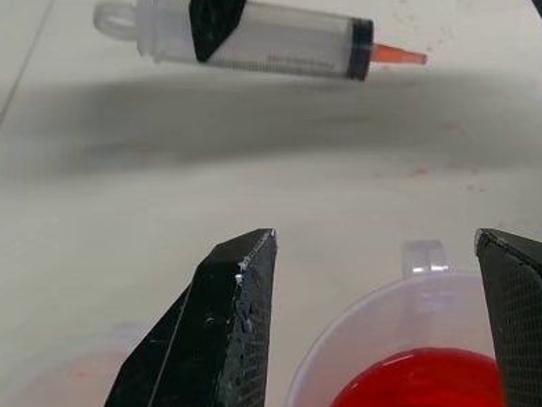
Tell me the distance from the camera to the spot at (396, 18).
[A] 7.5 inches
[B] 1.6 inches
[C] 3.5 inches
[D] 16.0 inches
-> [D]
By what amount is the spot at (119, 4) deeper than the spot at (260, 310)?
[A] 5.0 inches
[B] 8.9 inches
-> [B]
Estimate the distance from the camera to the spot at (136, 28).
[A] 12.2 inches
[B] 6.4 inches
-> [A]
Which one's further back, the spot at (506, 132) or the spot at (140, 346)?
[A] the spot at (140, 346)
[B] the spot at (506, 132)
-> [B]
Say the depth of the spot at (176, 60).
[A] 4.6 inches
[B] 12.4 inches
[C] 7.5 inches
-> [B]
